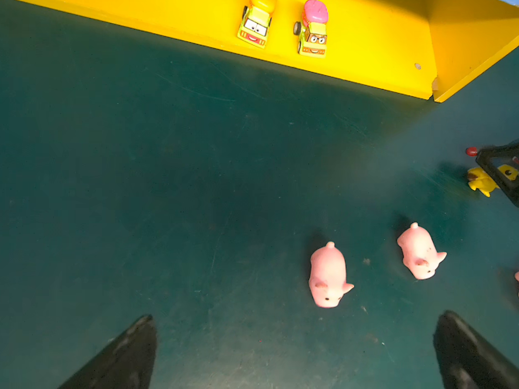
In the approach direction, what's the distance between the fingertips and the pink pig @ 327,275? Approx. 10.1 centimeters.
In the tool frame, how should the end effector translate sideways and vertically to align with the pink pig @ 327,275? Right by 2.6 centimeters; down by 9.3 centimeters.
